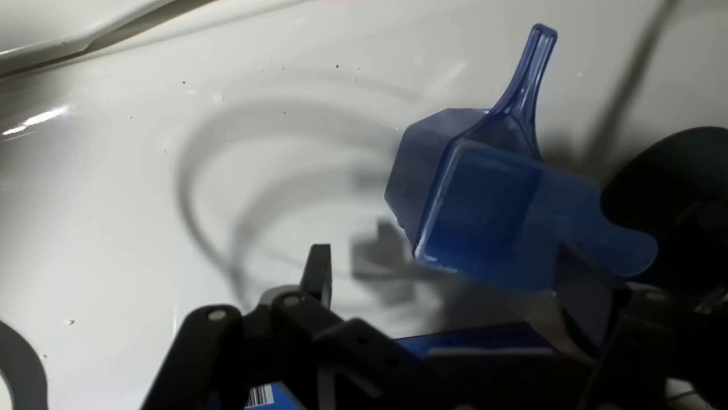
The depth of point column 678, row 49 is 0.32m.
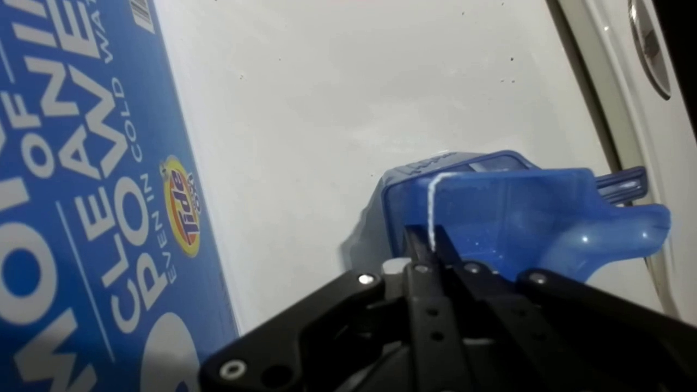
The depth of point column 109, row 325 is 0.11m.
